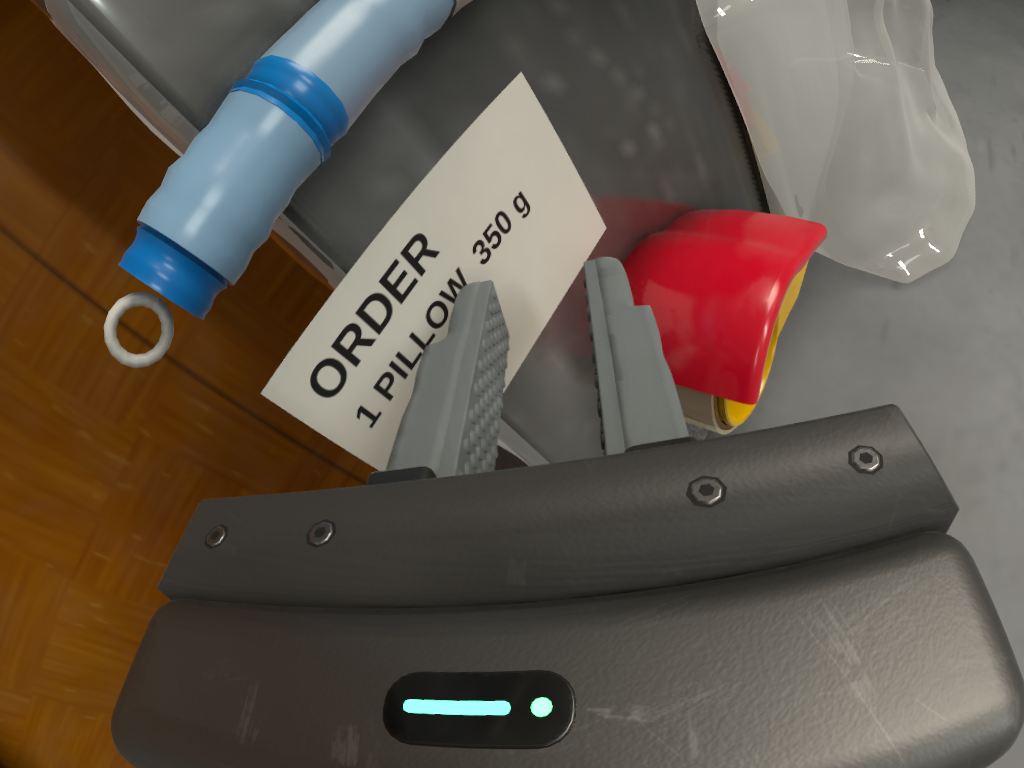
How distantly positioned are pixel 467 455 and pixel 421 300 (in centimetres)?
6.7

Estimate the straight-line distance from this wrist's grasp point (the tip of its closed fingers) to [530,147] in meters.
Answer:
0.057

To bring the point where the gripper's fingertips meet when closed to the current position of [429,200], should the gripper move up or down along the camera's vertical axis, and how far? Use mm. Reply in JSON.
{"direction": "up", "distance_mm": 28}

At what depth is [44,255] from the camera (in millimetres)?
235

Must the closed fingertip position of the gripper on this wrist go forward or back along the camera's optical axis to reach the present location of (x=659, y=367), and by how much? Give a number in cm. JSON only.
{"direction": "back", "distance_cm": 5.3}

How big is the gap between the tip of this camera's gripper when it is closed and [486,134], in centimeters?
5.5

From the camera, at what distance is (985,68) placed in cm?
37.8

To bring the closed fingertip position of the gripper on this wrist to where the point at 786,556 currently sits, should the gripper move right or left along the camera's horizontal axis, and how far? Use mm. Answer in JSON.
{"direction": "right", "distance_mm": 19}

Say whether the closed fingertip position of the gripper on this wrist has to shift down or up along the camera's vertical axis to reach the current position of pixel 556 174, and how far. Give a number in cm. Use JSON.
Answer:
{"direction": "up", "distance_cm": 5.0}

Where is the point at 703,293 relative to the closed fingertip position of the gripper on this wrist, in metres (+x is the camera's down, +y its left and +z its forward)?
(-0.011, -0.064, 0.042)

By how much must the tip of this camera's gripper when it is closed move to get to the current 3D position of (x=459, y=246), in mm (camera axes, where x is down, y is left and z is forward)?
(-17, 25, 6)

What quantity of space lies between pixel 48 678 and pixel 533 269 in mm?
486

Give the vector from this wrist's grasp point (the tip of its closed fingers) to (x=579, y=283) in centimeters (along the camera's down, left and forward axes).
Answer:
(-1.5, -1.7, 5.4)

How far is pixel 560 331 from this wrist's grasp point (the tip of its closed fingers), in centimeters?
5.4

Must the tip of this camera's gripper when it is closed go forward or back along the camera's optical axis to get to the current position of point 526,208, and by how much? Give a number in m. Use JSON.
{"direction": "forward", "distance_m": 0.022}

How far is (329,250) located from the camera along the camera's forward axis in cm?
12.6

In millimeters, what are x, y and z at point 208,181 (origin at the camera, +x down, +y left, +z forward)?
(-36, 54, 79)

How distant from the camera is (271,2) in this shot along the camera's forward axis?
0.303ft

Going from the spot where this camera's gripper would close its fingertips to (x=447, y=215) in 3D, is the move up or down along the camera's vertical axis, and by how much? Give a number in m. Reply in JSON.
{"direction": "up", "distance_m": 0.025}

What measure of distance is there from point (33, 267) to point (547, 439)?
0.328 m
